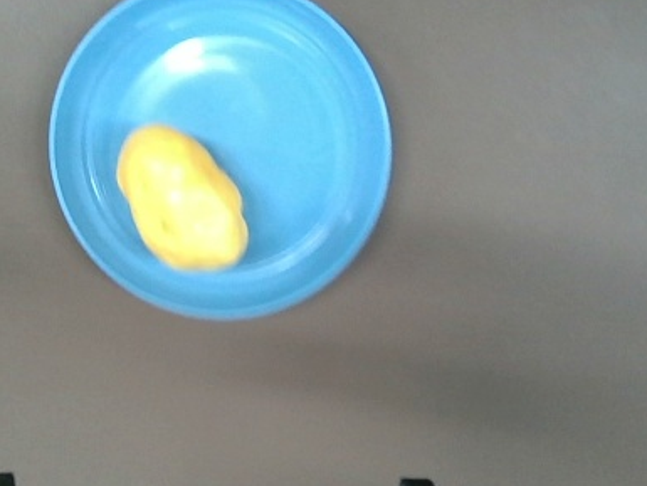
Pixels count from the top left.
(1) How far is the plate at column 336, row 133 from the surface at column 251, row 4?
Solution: 0.089 m
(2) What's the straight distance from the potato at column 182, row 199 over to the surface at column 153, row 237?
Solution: 0.030 m
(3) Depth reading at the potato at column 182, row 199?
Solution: 0.350 m
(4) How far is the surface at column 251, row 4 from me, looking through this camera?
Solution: 0.367 m
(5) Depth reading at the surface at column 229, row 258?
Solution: 0.370 m
